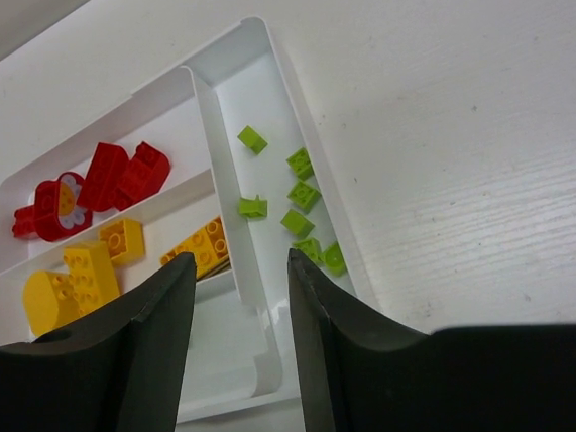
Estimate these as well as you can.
Input: If you swept your gaze across the photo from one side edge to the other, which edge, right or left, should you start from to reach the yellow brick located at column 122, row 235 as late as possible?
Output: Right.
Input: To slide the green brick located at column 295, row 222 until it touches the yellow brick located at column 122, row 235, which way, right or left, must the green brick located at column 295, row 222 be pushed as seen in the image?
Output: Left.
